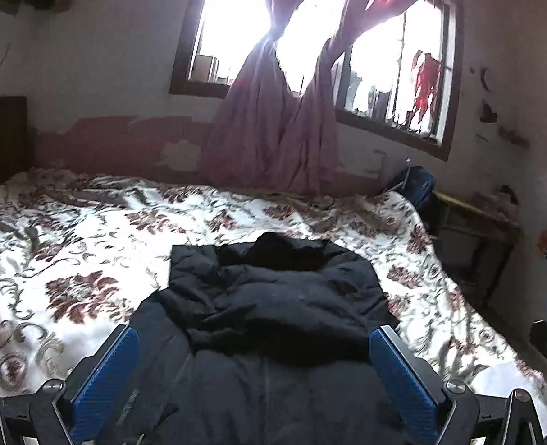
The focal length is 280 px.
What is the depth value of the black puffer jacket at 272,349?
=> Approx. 388 millimetres
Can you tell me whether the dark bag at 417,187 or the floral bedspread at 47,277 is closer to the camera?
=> The floral bedspread
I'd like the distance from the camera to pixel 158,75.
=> Approx. 1189 millimetres
